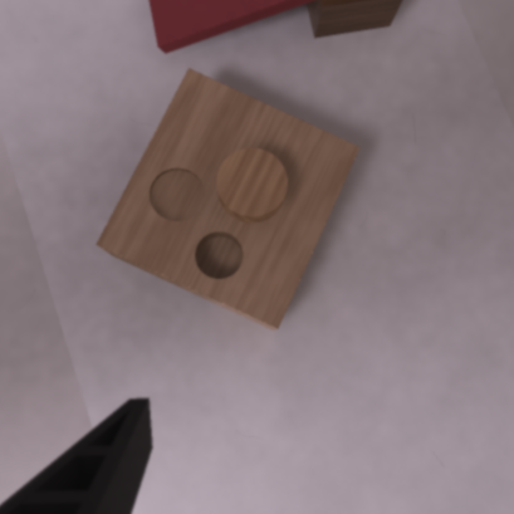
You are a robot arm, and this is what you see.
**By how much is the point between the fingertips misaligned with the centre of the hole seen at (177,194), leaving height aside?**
5.5 inches

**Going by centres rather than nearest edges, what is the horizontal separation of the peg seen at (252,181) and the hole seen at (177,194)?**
2.0 inches

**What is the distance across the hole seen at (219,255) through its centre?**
1.3 inches

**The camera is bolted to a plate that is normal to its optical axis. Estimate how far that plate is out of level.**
9°

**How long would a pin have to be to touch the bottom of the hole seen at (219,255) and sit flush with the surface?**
0.8 inches

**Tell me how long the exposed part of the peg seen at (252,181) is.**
0.8 inches

